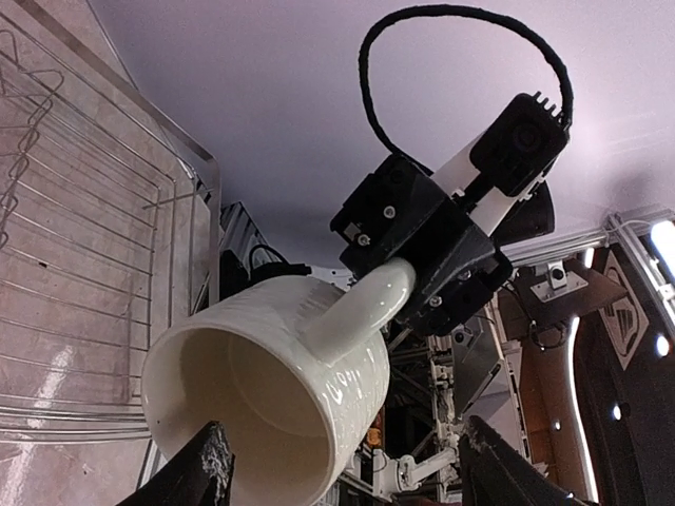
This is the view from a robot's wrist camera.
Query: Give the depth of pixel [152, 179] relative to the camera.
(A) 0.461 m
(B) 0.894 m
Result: A
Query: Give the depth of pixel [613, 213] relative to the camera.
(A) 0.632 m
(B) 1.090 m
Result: A
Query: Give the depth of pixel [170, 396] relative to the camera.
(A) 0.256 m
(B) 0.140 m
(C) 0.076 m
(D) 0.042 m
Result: B
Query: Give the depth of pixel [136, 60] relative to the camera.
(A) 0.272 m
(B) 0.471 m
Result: B
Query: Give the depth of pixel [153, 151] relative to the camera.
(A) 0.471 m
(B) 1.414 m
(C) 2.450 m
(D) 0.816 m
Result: A
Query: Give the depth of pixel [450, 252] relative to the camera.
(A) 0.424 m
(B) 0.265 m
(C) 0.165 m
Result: C
